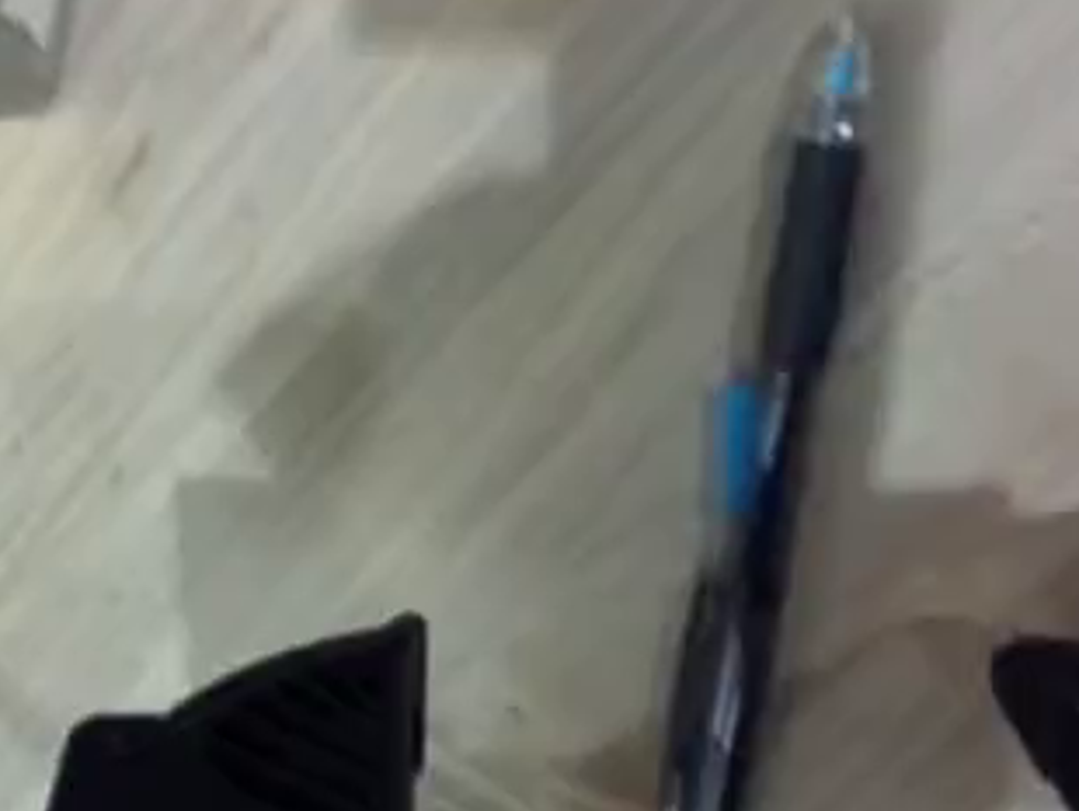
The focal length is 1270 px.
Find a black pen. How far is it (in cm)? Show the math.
Location: (732, 635)
Edges: (721, 435), (806, 451)
Span in the image = sqrt((806 - 721)^2 + (451 - 435)^2) = 86 px
Actual span ≈ 1.4 cm
Depth = focal length * actual span / span in the image = 1270 * 1.4 / 86 = 20.7 cm
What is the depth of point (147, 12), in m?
0.196
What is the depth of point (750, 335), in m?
0.209
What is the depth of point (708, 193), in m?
0.202
